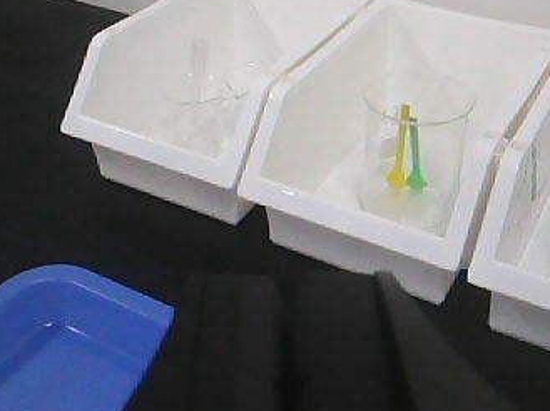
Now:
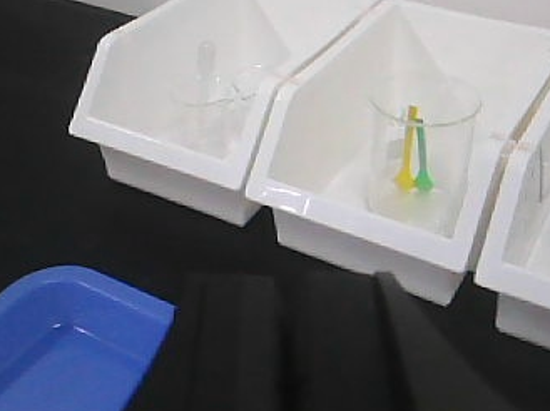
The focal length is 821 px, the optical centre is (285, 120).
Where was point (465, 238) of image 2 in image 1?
[458, 236]
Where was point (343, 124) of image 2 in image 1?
[336, 123]
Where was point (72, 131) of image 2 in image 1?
[64, 129]
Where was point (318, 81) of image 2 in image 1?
[311, 79]
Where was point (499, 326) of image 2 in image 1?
[492, 325]
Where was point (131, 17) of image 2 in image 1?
[124, 15]
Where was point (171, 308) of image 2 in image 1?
[168, 308]
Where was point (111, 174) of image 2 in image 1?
[103, 173]
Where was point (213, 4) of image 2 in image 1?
[206, 2]
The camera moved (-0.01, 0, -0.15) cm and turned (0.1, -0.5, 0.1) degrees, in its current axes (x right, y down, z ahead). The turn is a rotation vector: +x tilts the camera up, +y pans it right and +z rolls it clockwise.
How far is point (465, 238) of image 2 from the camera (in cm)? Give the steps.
In image 1: (458, 236)
Lens distortion: small
Corrected for the turn = (458, 236) rotated by (-0.1, 0.5, -0.1) degrees = (466, 237)
Disparity in x = 466 - 465 = 1 px, too small to triangulate
Depth ~ 49.0 cm
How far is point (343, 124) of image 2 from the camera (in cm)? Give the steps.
In image 1: (336, 123)
Lens distortion: small
Corrected for the turn = (336, 123) rotated by (-0.1, 0.5, -0.1) degrees = (343, 124)
Disparity in x = 343 - 343 = 0 px, too small to triangulate
Depth ~ 63.6 cm
